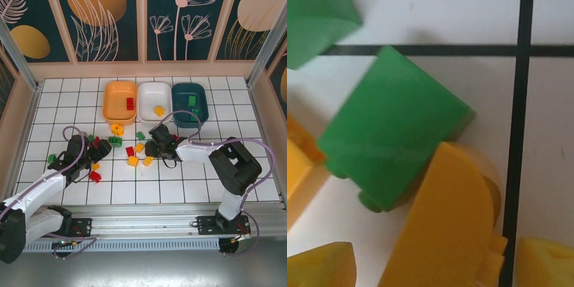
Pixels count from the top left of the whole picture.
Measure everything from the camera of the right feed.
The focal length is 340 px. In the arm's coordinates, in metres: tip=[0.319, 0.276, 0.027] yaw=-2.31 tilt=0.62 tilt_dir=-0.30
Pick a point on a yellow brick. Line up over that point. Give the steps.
Yellow brick: at (440, 215)
Spot straight below the gripper: (434, 258)
Offset right in the image ≈ 0.006 m
Offset up in the image ≈ 0.013 m
Image right, in the arm's axes = (cos(yaw), sin(yaw)) = (cos(-2.31), sin(-2.31)) = (-0.674, -0.739)
Image up, in the arm's axes = (-sin(yaw), cos(yaw)) = (0.739, -0.674)
Move = offset right · image right + offset up · image up = 0.006 · (-0.674, -0.739) + 0.013 · (0.739, -0.674) = (0.006, -0.013) m
New position = tip + move = (0.319, 0.276) + (0.006, -0.013) = (0.325, 0.263) m
Distance to move = √(0.006² + (-0.013)²) = 0.014 m
Lined up to begin with (within 0.02 m)? 0.014 < 0.02, so yes
